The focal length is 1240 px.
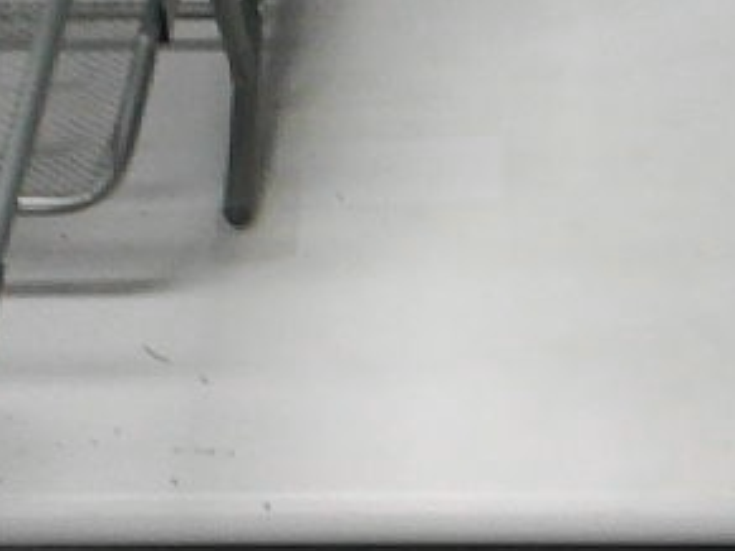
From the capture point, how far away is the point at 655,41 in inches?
19.29

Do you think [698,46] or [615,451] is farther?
[698,46]

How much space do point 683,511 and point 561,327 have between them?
0.256 ft

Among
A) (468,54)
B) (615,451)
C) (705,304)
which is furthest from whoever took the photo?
(468,54)

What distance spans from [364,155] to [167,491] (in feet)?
0.49

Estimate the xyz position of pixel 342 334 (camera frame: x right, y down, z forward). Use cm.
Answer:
(-0.9, 2.1, 43.1)

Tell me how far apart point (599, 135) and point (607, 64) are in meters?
0.04

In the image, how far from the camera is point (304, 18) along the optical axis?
0.52 meters

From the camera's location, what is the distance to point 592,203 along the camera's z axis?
1.470 feet

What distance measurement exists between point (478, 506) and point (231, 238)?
0.14 meters

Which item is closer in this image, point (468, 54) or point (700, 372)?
point (700, 372)

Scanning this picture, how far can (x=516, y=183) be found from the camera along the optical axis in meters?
0.46

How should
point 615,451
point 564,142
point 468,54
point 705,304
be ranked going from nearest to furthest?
point 615,451, point 705,304, point 564,142, point 468,54

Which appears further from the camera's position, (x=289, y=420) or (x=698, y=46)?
(x=698, y=46)

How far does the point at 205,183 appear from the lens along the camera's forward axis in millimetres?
480

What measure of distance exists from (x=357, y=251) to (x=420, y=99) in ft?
0.24

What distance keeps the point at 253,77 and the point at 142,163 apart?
0.05 m

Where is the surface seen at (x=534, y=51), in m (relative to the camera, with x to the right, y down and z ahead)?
(0.066, -0.088, 0.496)

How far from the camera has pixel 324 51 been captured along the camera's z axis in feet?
1.68

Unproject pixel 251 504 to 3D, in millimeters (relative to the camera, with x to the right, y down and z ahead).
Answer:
(-37, 73, 399)

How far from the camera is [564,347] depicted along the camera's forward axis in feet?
1.36

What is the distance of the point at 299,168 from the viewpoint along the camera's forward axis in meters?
0.48

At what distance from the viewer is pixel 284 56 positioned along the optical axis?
1.683 feet
